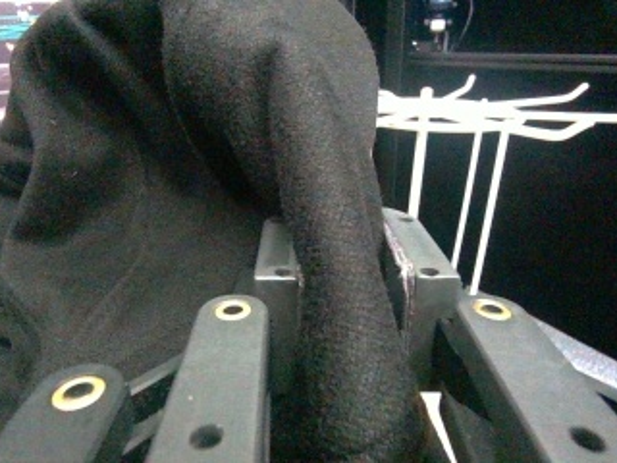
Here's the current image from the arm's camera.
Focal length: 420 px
Prompt: What margin of depth does the surface at (x=413, y=47) have over the surface at (x=552, y=89)? Roughly is fine. Spell it out.
Response: eighteen centimetres

Prompt: Camera distance of the surface at (x=579, y=301)? Roughly is fine. Spell it out.
Response: one hundred twenty-four centimetres

Prompt: Say whether the surface at (x=614, y=317) sits closer to the lens than the surface at (x=91, y=269) does.
Response: no

Prompt: How far are the surface at (x=120, y=151) and the surface at (x=519, y=240) from each other? Roughly is fine. Spell it out.
Response: one hundred thirty-seven centimetres

